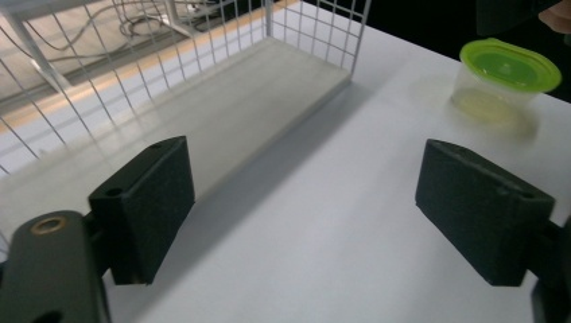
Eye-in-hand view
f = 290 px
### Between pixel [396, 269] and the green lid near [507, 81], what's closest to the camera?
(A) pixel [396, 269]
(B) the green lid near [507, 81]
(A) pixel [396, 269]

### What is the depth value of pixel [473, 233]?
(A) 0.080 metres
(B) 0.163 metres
(A) 0.080 metres

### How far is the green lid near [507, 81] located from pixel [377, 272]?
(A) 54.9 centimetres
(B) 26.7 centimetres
(B) 26.7 centimetres

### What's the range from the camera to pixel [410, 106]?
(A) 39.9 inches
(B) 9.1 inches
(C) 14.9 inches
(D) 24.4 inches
(C) 14.9 inches

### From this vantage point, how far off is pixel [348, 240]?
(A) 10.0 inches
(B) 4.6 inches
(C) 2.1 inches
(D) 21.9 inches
(A) 10.0 inches

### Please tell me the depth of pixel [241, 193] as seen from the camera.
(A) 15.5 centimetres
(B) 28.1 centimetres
(B) 28.1 centimetres

